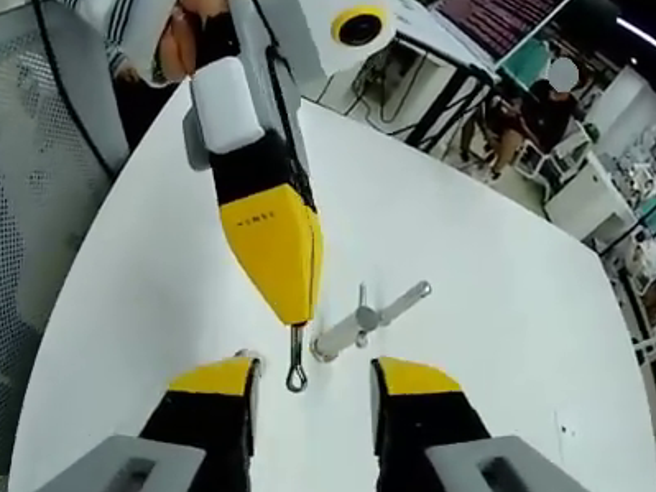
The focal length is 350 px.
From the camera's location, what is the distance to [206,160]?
0.129 meters

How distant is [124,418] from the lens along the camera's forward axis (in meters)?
0.175

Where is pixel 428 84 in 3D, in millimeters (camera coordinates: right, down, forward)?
(614, -934, 1852)

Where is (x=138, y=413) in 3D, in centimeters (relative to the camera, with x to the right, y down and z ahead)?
(-11.7, 11.2, 18.2)

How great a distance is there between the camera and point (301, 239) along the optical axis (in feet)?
0.358

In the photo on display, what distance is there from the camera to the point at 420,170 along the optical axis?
0.539 metres

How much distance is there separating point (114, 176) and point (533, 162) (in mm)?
2520

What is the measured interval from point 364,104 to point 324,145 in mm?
1869

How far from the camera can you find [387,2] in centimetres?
13.3

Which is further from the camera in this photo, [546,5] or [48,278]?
[546,5]

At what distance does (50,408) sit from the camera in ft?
0.490

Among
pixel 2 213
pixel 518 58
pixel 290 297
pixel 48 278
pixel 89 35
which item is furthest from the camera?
pixel 518 58

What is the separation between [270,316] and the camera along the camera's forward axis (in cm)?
27.4

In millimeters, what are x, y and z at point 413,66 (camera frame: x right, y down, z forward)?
(553, -1089, 1914)

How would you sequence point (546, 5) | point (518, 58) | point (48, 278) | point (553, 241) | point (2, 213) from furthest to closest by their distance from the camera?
point (518, 58) > point (553, 241) > point (546, 5) > point (48, 278) > point (2, 213)

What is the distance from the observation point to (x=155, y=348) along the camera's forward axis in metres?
0.214

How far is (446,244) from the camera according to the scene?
453mm

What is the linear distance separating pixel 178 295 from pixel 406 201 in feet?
1.073

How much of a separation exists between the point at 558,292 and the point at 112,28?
28.86 inches

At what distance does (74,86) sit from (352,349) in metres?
0.319

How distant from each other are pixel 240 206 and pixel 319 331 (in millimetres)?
199

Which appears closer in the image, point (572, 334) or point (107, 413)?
point (107, 413)

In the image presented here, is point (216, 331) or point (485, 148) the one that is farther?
point (485, 148)
